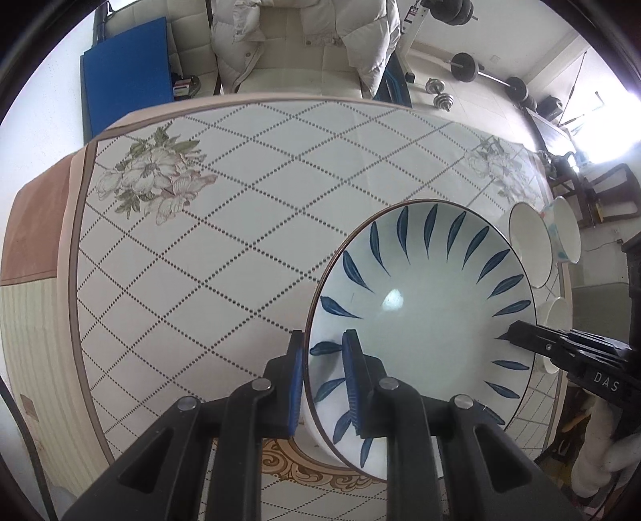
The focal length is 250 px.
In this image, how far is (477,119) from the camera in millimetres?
1239

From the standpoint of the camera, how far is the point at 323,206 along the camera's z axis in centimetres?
24.9

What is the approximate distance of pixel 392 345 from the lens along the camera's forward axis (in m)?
0.14

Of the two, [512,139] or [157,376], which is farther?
[512,139]

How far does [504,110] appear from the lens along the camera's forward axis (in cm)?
134.3

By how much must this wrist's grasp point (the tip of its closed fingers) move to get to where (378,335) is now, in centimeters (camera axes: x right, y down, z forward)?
(3.3, 0.2, 0.7)

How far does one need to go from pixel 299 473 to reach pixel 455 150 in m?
0.47

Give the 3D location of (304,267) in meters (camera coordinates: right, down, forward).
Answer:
(-0.017, -0.005, 0.239)

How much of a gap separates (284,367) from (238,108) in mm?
311

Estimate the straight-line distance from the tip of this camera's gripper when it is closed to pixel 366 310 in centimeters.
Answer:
2.9

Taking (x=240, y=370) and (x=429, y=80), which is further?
(x=429, y=80)

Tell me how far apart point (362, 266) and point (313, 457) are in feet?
0.74

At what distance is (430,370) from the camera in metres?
0.14

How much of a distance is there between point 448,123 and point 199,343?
0.45m

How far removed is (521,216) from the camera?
242mm

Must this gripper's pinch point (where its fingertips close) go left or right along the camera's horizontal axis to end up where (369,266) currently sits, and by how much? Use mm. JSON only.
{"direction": "right", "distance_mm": 26}

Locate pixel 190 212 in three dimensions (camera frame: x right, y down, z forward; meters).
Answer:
(-0.140, -0.064, 0.230)

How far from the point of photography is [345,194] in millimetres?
254

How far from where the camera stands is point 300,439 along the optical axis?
8.49 inches

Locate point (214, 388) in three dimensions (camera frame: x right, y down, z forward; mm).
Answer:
(-109, 117, 212)

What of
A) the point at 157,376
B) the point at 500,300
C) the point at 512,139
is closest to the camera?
the point at 500,300

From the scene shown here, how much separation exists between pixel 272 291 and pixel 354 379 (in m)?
0.16

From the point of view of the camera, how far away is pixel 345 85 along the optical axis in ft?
2.03

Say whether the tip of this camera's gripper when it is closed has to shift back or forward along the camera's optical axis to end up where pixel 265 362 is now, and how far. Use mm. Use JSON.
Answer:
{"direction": "forward", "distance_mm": 92}

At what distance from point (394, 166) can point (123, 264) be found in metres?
0.34

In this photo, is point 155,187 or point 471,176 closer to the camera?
point 155,187

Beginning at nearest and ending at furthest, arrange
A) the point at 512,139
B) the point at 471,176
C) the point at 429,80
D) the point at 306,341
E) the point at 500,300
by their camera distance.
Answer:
the point at 306,341 < the point at 500,300 < the point at 471,176 < the point at 429,80 < the point at 512,139
